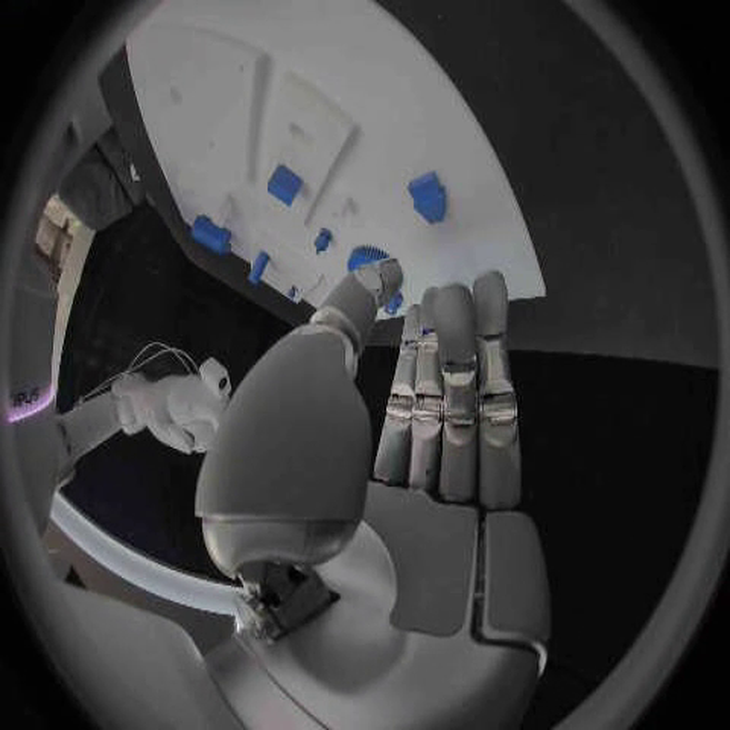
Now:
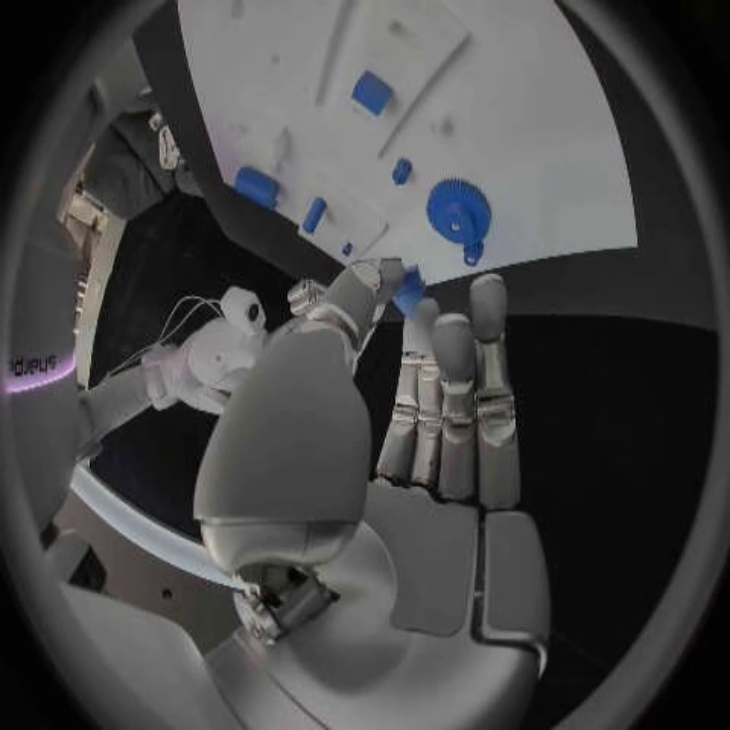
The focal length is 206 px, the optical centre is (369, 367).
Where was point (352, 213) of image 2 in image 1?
[291, 266]
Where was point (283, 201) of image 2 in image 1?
[236, 246]
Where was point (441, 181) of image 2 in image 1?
[358, 247]
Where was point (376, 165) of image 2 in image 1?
[304, 230]
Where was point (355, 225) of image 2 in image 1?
[296, 274]
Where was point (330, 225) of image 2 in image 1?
[275, 272]
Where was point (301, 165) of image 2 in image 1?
[246, 223]
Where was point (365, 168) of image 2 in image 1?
[296, 232]
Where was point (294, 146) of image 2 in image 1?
[238, 208]
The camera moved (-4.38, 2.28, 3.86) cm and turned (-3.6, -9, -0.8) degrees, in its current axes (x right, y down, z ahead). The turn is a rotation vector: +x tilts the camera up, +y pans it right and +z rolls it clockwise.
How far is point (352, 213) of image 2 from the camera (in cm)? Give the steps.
Same point in image 1: (291, 266)
Lens distortion: too large to triangulate
Estimated depth ≈ 23.1 cm
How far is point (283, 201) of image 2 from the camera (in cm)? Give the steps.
Same point in image 1: (236, 246)
Lens distortion: too large to triangulate
Estimated depth ≈ 27.1 cm
